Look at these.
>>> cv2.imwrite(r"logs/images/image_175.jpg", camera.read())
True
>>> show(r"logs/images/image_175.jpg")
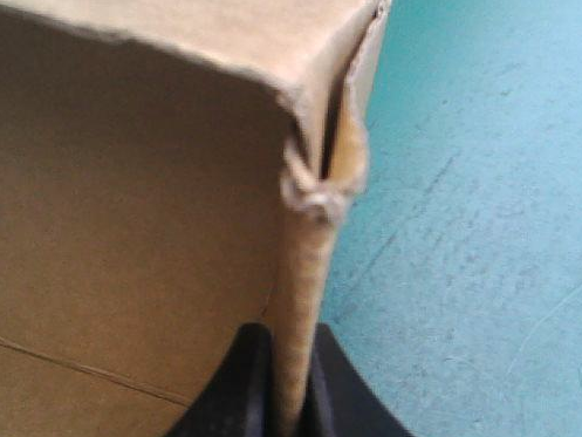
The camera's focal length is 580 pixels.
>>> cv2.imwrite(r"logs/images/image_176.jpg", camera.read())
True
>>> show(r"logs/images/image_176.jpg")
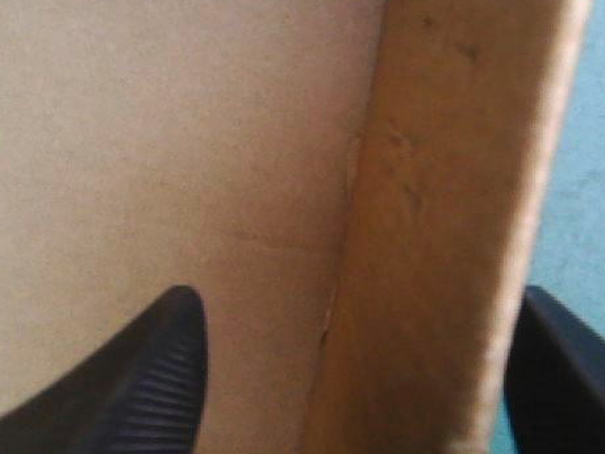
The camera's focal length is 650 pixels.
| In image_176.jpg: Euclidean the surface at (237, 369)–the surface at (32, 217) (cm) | 7 |
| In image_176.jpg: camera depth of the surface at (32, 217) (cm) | 17 |
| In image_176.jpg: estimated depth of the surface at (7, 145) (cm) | 17 |
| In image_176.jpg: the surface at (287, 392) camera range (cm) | 18 |
